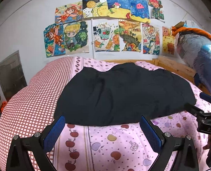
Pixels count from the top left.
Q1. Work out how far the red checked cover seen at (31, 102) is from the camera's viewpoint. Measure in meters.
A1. I'd say 0.209 meters.

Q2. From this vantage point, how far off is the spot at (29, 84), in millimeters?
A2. I'd say 305 millimeters.

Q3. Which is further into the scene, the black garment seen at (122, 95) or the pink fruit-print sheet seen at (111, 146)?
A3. The black garment, by depth.

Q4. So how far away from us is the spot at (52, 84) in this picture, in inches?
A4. Maybe 12.3 inches.

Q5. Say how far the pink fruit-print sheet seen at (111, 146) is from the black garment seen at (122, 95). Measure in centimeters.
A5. Looks like 13.3 centimeters.

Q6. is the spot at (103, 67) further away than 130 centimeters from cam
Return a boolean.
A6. False

